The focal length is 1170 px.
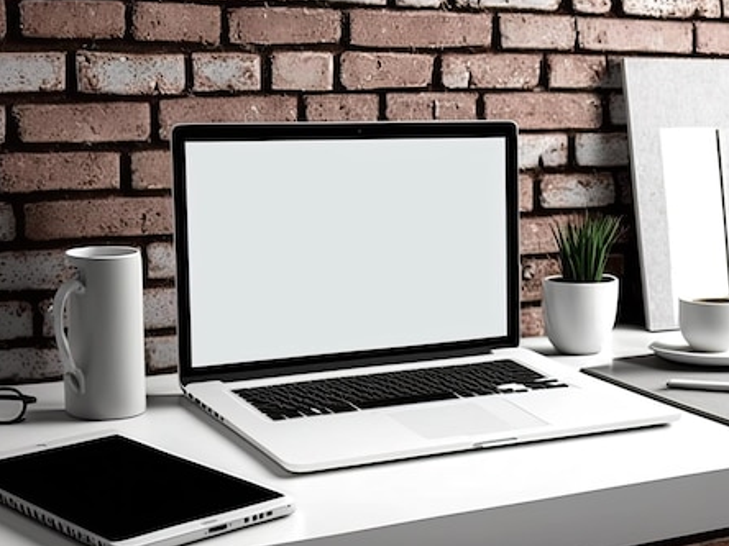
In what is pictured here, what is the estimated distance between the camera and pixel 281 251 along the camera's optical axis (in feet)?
5.38

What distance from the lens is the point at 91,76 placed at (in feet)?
5.59

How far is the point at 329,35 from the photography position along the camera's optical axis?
186 cm

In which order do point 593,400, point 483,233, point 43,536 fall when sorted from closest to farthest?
point 43,536
point 593,400
point 483,233

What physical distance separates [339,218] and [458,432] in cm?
43

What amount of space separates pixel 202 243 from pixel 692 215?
93 centimetres

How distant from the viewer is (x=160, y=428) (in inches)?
57.5

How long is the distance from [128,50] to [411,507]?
35.1 inches

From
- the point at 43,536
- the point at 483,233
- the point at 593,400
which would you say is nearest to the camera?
the point at 43,536

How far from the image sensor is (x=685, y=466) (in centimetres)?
129

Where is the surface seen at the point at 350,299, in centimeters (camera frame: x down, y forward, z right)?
(4, 169, -2)

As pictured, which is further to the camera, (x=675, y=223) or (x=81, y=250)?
(x=675, y=223)

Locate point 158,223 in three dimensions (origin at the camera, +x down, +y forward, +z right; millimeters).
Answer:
(-75, 1773, -312)

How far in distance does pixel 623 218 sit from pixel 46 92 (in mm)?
1039

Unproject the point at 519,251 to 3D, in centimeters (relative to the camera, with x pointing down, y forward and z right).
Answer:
(-3, 189, 25)

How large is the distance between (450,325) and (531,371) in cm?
15

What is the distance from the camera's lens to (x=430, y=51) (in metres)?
1.94

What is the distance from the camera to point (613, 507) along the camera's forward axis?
1.23 metres

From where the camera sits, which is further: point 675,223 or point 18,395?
point 675,223

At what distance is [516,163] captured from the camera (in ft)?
5.90

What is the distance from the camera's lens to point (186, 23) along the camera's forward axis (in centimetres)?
176

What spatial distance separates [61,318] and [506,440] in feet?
1.92

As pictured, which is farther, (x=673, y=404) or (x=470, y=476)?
(x=673, y=404)
